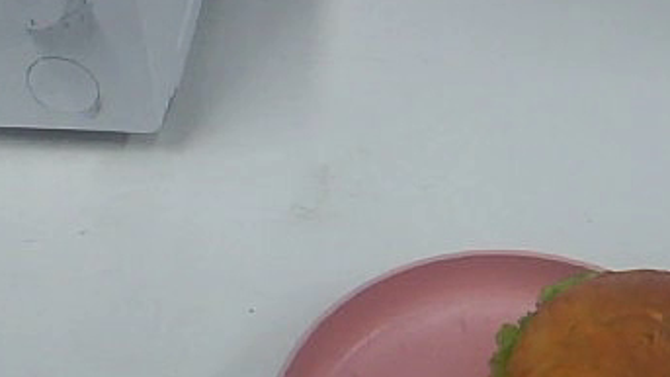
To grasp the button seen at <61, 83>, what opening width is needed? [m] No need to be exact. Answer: about 0.04 m
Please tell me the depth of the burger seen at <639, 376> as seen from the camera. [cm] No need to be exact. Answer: about 31 cm
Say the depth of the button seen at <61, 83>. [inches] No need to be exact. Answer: about 20 in
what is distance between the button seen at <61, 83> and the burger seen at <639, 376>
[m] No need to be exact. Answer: about 0.33 m
